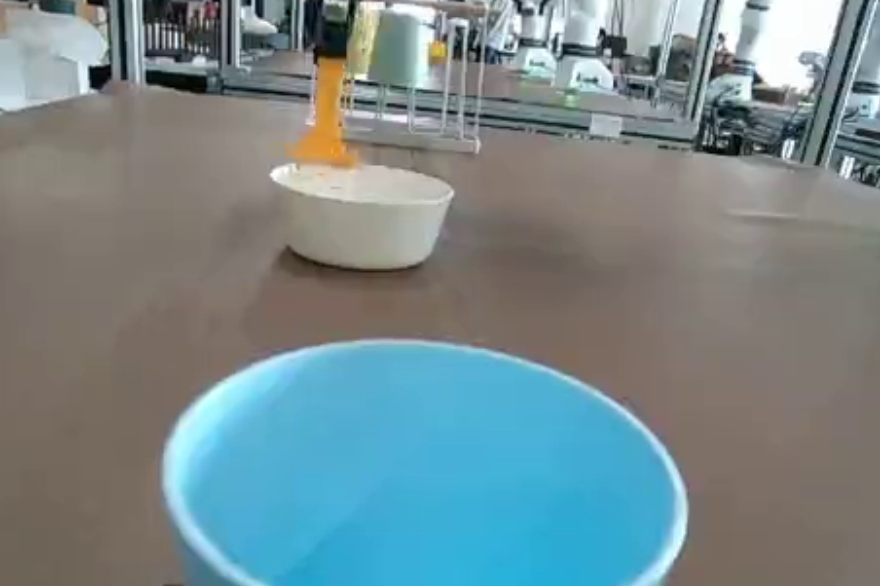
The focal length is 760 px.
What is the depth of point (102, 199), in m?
0.563
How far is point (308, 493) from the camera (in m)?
0.145
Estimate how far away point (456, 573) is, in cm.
15.5
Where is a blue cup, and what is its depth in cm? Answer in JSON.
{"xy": [431, 534], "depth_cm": 15.5}
